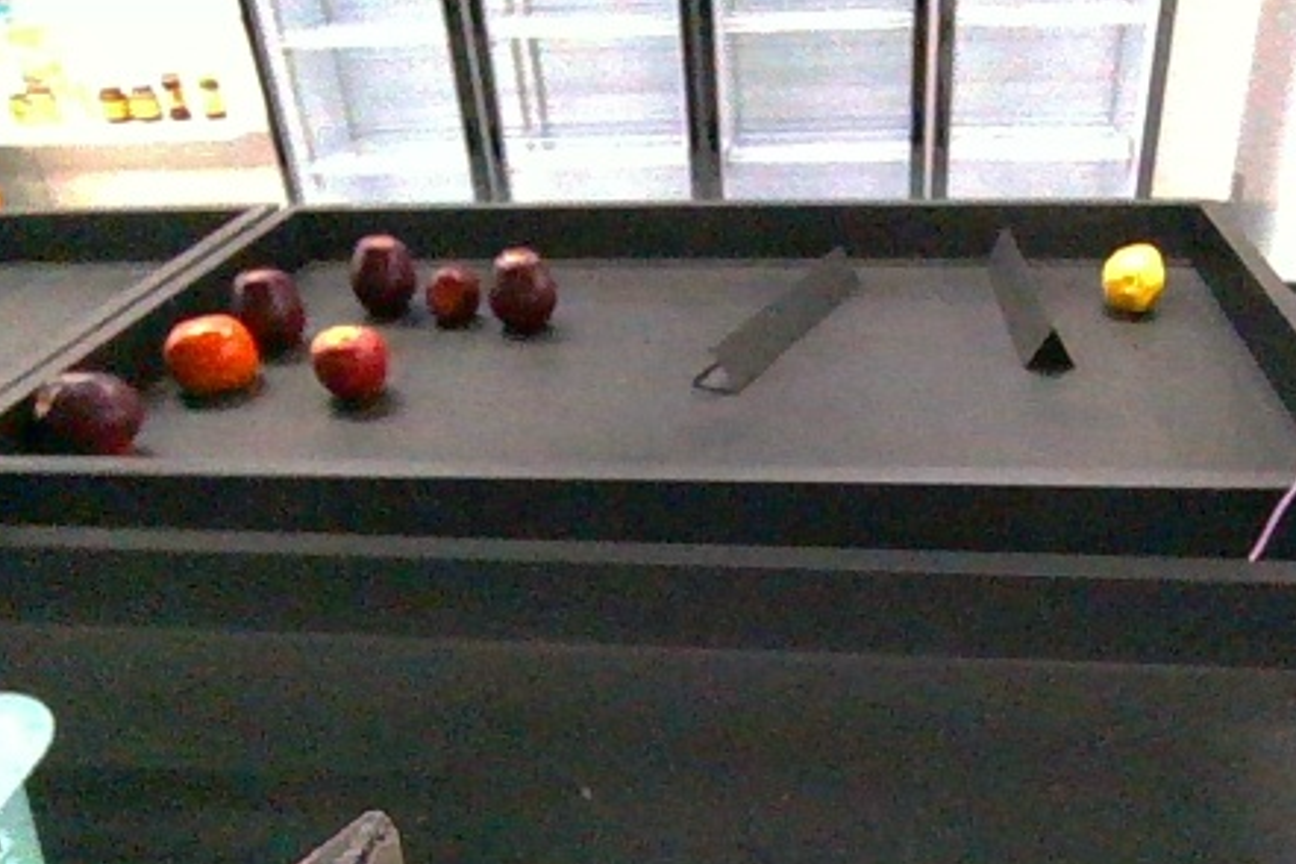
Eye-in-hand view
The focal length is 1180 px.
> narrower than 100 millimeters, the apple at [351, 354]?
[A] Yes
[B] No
[A]
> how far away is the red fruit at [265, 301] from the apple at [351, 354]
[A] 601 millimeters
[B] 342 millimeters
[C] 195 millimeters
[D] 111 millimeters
[C]
